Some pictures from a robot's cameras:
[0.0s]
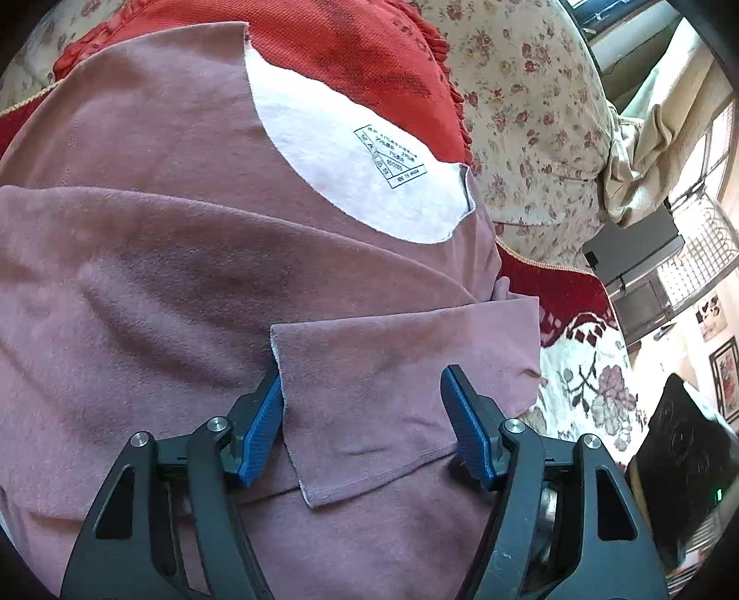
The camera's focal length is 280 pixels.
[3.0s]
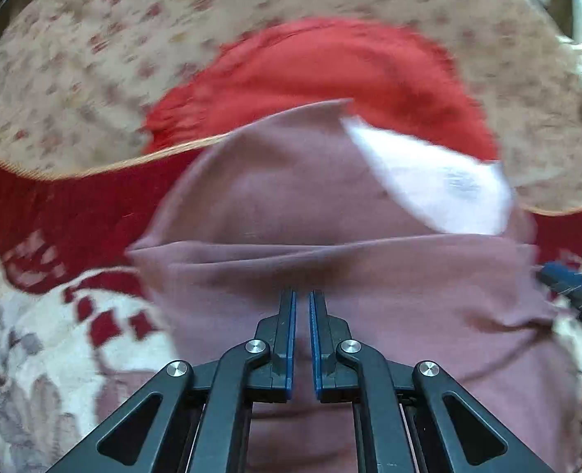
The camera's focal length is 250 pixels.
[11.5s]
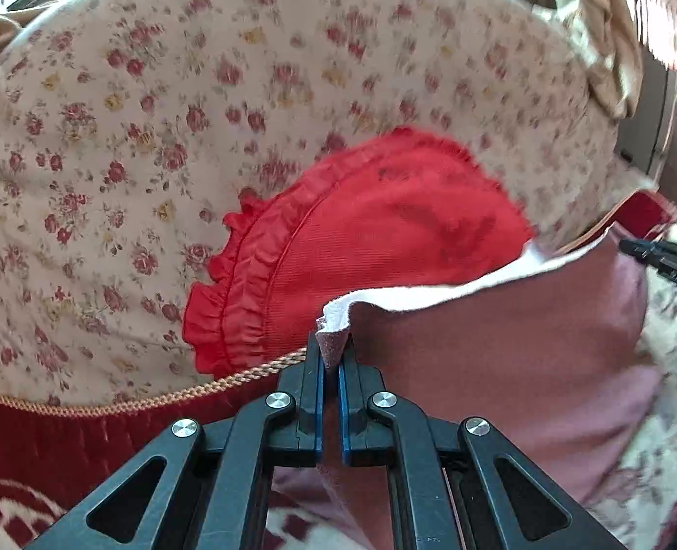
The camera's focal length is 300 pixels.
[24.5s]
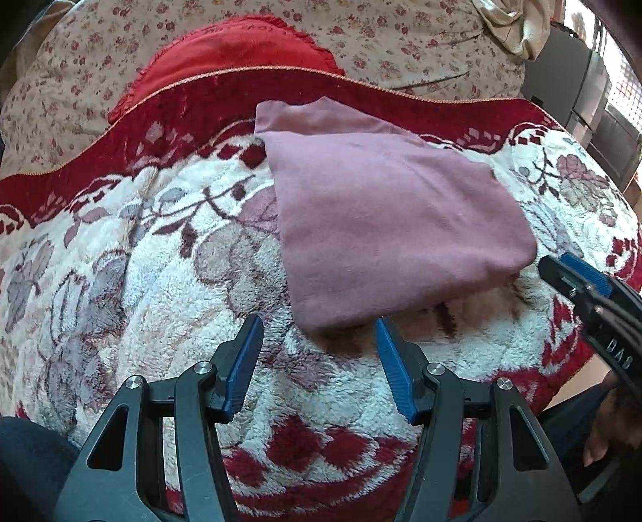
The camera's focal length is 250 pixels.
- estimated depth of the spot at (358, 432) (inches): 4.5
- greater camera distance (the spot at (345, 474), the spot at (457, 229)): spot at (457, 229)
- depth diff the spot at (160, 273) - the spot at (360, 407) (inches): 1.3
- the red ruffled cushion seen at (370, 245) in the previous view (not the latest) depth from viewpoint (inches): 9.2
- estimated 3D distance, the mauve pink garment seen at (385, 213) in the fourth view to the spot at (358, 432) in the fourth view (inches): 5.3
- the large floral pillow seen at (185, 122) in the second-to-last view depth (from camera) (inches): 10.1
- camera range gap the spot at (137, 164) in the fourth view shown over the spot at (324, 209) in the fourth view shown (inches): 3.0
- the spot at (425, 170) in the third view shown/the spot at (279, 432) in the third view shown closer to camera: spot at (279, 432) in the third view shown
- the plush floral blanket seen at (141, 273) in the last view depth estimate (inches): 6.0
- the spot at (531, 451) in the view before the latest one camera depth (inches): 5.8
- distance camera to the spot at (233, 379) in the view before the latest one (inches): 8.7
